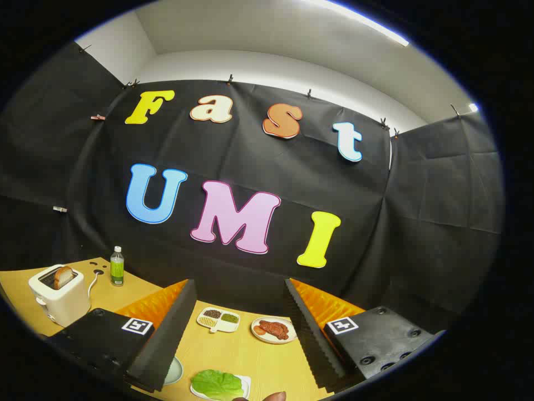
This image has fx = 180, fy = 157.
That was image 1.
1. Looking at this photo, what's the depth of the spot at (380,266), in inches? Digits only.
30.8
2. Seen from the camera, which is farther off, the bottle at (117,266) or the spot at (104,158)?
spot at (104,158)
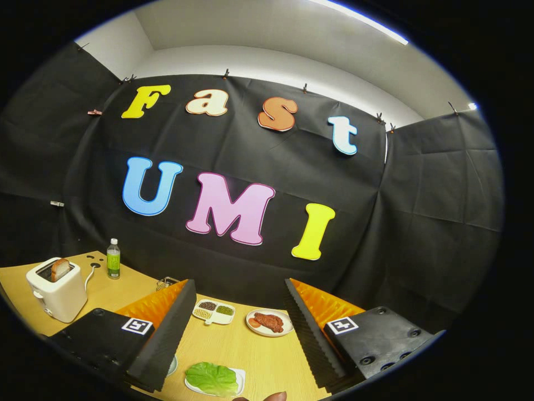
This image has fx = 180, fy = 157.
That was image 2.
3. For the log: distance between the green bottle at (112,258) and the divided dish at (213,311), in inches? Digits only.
19.1
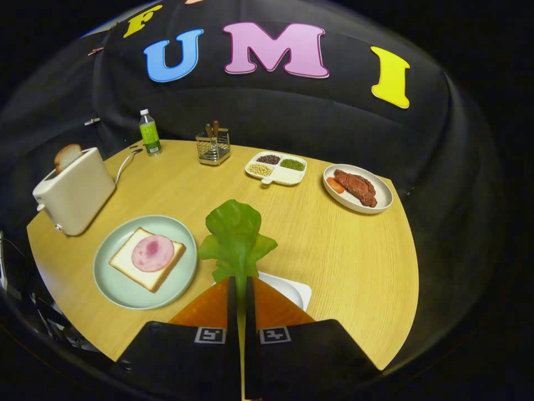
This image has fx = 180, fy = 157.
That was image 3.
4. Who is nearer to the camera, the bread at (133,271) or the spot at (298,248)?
bread at (133,271)
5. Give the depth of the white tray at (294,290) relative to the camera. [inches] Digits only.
9.5
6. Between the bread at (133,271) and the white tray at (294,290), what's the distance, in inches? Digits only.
10.2
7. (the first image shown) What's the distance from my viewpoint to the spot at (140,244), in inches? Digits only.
27.8
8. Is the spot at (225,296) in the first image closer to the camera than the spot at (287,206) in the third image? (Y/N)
N.
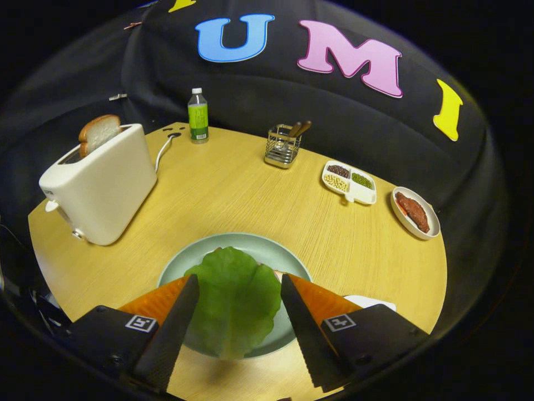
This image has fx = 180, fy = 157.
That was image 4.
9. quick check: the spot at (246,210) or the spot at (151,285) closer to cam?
spot at (151,285)
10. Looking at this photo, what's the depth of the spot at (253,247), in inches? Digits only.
10.4
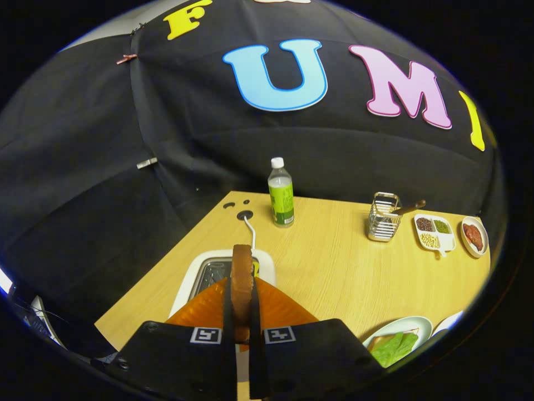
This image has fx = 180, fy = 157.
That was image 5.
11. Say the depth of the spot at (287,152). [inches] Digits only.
23.0
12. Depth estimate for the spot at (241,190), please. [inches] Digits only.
29.3
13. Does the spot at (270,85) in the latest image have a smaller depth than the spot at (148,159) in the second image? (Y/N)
Y.
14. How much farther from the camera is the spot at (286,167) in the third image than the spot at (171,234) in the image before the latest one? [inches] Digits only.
9.0
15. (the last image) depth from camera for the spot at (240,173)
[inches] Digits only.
27.2
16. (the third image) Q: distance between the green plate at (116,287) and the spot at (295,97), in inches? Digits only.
28.9
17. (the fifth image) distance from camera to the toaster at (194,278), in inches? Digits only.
8.1
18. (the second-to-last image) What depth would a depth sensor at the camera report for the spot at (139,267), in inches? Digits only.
8.3
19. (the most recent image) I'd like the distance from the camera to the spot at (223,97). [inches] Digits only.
20.4
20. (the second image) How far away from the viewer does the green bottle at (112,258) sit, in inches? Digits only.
20.2
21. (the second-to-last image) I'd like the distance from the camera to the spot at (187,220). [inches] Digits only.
11.9
